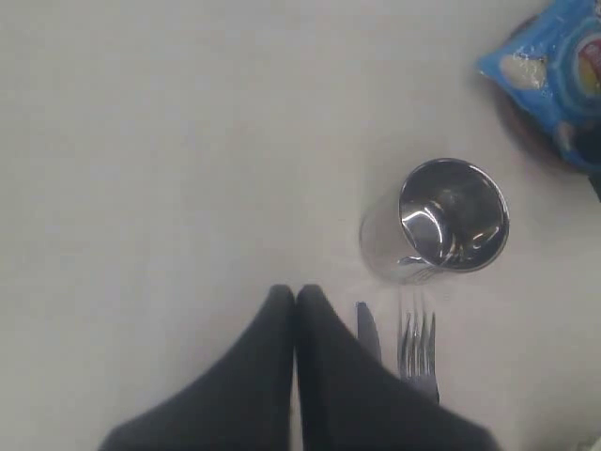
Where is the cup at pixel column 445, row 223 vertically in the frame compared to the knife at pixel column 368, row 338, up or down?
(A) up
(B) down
A
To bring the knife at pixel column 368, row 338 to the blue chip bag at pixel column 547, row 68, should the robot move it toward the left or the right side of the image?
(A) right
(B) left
A
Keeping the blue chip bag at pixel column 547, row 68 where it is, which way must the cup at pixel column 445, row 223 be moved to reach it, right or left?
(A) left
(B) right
B
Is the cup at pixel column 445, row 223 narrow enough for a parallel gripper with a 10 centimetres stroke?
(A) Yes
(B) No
A
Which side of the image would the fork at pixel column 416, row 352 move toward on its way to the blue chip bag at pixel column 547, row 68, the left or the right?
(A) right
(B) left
A
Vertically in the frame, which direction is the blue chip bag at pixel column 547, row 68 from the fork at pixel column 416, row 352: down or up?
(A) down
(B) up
B
